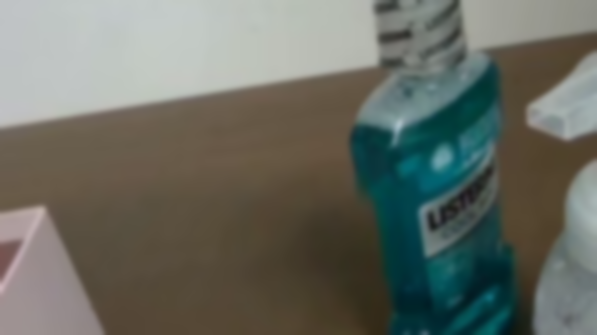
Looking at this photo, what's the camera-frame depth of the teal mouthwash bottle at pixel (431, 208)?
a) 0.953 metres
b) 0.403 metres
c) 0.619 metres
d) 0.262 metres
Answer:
d
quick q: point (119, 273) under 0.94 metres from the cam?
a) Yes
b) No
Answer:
a
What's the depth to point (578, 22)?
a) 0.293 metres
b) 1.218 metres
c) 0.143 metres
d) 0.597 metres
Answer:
d
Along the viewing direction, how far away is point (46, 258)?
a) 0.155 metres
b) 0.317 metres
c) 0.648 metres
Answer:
b
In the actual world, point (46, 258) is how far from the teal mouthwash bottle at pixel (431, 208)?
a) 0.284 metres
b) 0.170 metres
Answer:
b
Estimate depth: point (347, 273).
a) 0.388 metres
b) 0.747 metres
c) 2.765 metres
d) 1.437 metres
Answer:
a
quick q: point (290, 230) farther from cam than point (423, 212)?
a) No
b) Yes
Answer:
b
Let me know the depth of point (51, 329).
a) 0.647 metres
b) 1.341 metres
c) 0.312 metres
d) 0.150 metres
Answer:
c
